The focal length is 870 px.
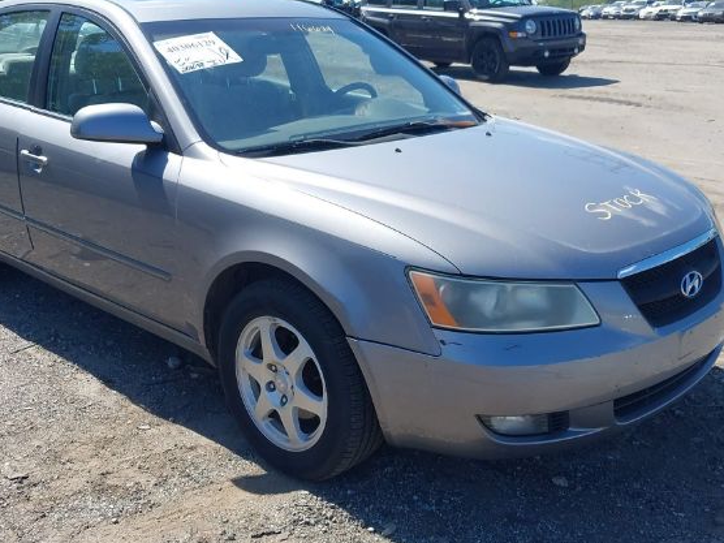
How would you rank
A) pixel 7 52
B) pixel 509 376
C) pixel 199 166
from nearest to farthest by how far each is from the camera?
pixel 509 376, pixel 199 166, pixel 7 52

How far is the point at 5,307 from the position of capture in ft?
16.6

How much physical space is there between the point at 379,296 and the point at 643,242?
0.96 m

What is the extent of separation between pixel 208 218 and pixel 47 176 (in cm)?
119

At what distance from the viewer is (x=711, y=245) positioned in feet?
11.1

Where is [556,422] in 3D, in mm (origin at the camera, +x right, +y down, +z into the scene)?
(642, 497, 2870)

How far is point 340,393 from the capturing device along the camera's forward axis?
2.98 m

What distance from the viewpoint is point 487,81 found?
54.8ft

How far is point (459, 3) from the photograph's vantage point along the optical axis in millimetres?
16858

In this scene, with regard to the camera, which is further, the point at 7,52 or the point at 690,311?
the point at 7,52

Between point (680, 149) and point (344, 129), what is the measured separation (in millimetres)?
7019

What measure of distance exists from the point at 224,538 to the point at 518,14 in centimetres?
1464

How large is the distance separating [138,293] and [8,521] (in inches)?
42.3

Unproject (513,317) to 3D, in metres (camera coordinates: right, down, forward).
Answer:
(0.48, 0.14, 2.77)

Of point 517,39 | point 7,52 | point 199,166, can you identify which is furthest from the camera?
point 517,39

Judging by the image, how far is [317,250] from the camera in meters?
2.98

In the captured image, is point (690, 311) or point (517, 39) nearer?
point (690, 311)

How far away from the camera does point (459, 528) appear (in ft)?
10.0

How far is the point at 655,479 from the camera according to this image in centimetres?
330

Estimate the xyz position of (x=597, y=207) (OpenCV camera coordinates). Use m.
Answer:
(0.86, -0.23, 3.17)

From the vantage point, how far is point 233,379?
345cm

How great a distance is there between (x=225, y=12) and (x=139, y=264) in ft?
4.35

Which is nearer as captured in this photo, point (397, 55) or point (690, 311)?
point (690, 311)
